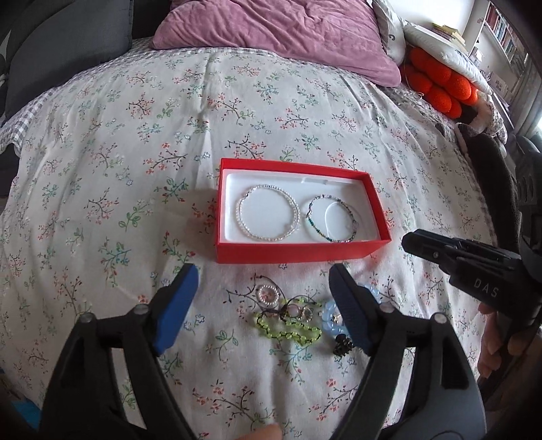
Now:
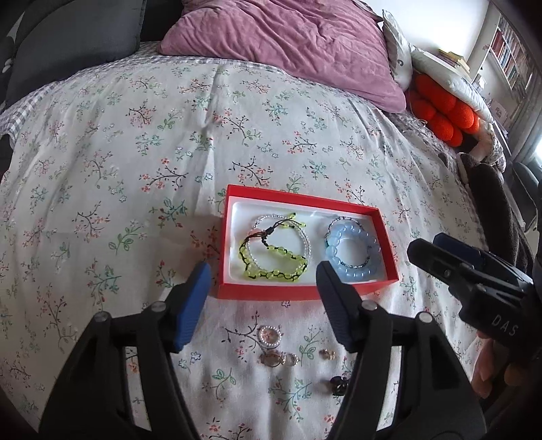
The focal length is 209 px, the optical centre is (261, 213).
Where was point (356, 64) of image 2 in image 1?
[346, 41]
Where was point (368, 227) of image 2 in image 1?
[359, 191]
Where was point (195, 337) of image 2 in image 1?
[197, 300]
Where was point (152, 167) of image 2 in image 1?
[154, 152]
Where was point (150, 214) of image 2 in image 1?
[155, 192]
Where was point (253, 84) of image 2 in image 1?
[244, 68]
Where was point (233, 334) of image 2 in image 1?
[234, 295]
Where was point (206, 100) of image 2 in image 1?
[200, 87]
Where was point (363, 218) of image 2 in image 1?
[354, 183]
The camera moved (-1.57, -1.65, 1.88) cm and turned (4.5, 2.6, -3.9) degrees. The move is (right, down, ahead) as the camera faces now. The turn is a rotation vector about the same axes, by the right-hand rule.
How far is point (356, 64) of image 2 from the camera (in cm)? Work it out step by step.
In image 1: (346, 41)
Lens distortion: too large to triangulate
Depth ≈ 47.8 cm
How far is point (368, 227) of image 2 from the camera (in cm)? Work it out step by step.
In image 1: (359, 191)
Lens distortion: too large to triangulate
Depth ≈ 22.3 cm
